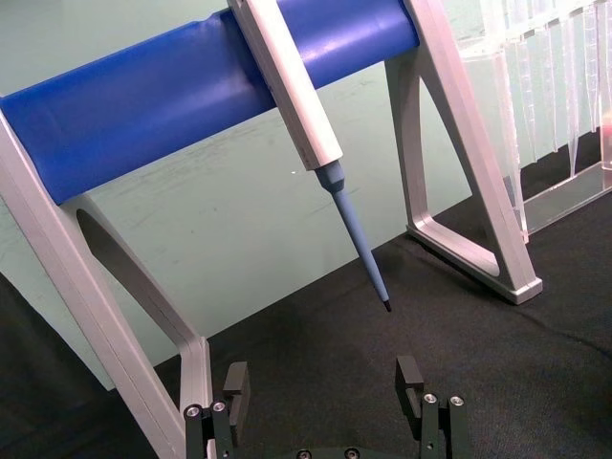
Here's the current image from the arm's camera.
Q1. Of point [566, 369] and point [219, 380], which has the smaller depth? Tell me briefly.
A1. Point [566, 369] is nearer.

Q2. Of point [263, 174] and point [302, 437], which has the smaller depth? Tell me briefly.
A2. Point [302, 437] is nearer.

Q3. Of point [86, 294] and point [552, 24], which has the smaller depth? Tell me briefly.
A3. Point [86, 294] is nearer.

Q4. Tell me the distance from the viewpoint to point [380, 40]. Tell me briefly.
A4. That's 25 cm.

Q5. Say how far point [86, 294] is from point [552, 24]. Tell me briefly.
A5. The distance is about 45 cm.

